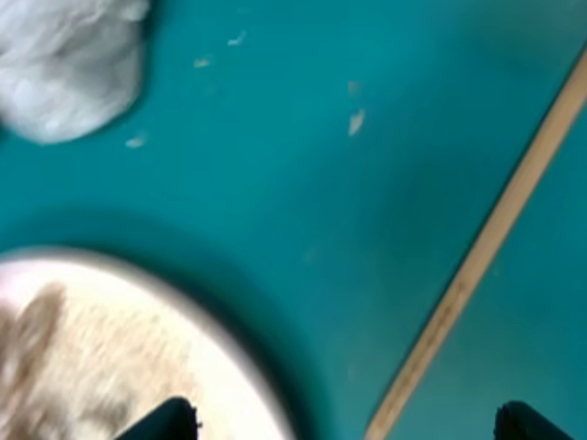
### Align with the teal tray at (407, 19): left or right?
Right, judging by the image.

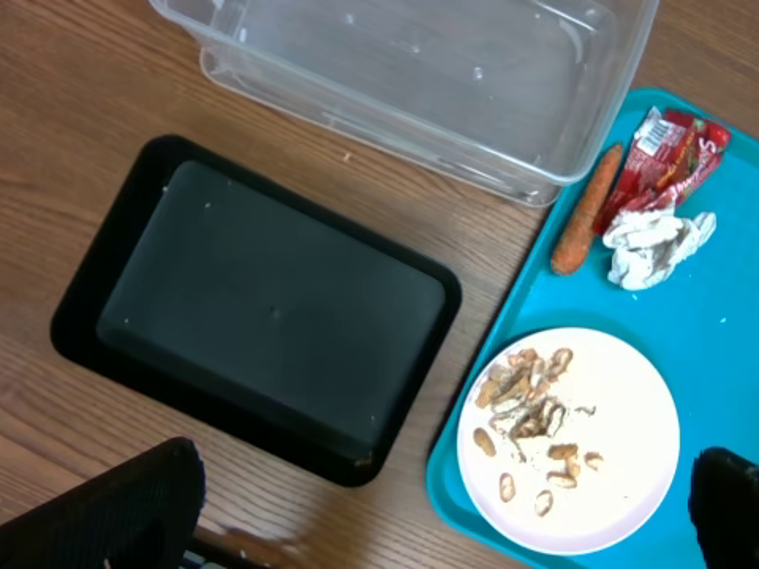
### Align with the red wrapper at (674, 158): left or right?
Right, judging by the image.

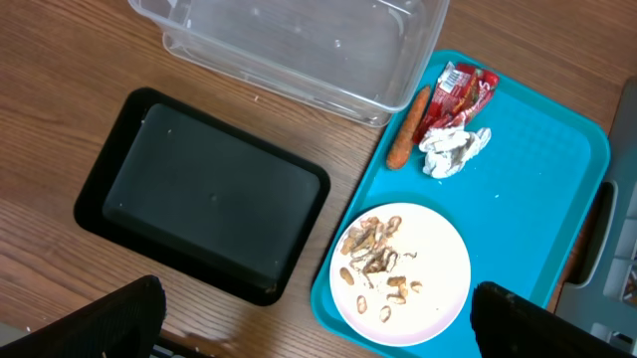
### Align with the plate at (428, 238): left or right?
Right, judging by the image.

